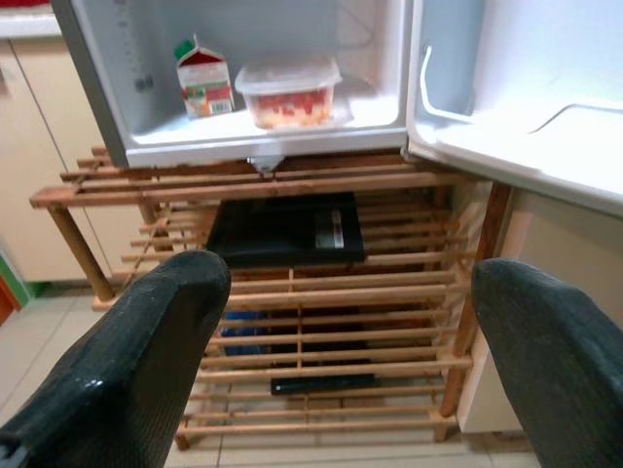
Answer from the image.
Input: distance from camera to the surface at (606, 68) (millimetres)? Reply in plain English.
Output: The z-distance from the camera to the surface at (606, 68) is 295 mm.
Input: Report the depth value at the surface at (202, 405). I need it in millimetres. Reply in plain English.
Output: Relative to the camera, the surface at (202, 405) sits at a depth of 919 mm.
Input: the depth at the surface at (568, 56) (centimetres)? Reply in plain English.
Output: From the lens, the surface at (568, 56) is about 31.3 cm away.
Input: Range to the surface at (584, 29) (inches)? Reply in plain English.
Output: The camera sees the surface at (584, 29) at a depth of 11.7 in.
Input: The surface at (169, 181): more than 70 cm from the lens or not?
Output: no
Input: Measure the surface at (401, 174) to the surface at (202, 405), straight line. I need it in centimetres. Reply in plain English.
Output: Measured point to point, the surface at (401, 174) and the surface at (202, 405) are 73.5 cm apart.
